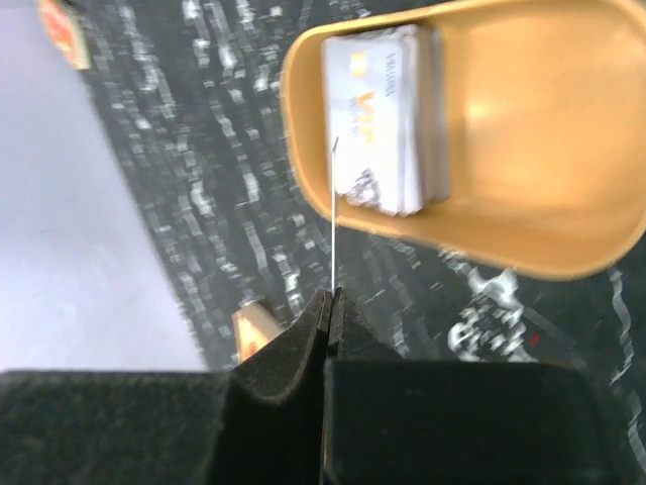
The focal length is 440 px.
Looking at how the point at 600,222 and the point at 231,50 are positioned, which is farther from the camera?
the point at 231,50

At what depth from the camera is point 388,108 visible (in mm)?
214

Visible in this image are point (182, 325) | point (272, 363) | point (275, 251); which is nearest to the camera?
point (272, 363)

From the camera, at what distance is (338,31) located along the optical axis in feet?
0.700

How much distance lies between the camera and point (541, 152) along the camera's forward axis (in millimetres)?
188

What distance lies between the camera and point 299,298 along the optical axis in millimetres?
418

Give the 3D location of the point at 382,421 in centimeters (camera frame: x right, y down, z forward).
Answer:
(0.4, 1.3, 3.1)

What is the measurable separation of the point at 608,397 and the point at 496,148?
0.139 metres

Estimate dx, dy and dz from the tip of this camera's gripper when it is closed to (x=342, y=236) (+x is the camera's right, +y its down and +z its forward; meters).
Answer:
(0.012, -0.023, 0.182)

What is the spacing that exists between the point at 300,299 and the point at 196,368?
452mm

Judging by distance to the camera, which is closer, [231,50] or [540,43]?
[540,43]

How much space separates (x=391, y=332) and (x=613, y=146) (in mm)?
205

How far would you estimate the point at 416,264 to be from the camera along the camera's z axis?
0.282 meters

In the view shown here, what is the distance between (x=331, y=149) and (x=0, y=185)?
623 mm

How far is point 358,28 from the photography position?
204 mm

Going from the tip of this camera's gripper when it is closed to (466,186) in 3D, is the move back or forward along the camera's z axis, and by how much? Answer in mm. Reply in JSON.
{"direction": "forward", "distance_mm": 75}

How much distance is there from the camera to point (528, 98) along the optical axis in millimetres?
184

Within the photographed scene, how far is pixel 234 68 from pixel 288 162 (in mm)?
89

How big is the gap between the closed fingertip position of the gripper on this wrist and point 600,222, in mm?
118

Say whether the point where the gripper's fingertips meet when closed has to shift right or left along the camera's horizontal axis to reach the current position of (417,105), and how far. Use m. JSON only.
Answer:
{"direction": "right", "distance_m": 0.041}

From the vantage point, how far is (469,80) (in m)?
0.203

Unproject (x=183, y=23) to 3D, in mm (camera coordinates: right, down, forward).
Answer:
(-123, -194, 398)

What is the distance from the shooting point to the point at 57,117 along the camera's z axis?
0.712 meters

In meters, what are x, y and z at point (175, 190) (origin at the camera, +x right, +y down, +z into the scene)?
(-0.184, -0.065, 0.563)

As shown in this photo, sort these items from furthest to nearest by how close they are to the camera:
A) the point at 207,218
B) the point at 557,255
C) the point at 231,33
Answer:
1. the point at 207,218
2. the point at 231,33
3. the point at 557,255

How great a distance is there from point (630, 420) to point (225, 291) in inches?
17.60

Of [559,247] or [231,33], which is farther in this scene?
[231,33]
